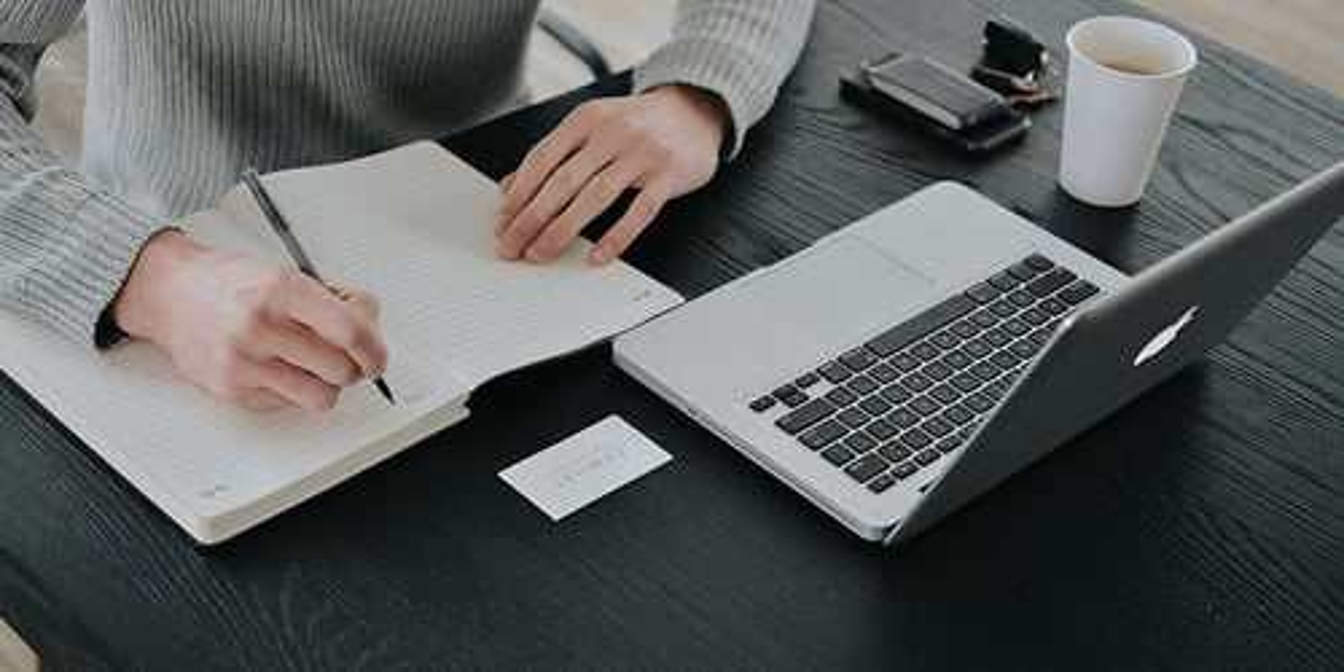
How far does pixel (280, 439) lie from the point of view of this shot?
Around 144.7 cm.

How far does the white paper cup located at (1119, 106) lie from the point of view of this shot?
Around 165.6 cm.

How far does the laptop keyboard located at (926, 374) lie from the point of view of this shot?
Around 152.2 cm.

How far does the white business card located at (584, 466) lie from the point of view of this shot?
Around 146.4 cm.

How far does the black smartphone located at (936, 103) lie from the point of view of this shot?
Around 175.9 cm.

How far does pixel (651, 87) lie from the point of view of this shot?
Around 173.1 cm.

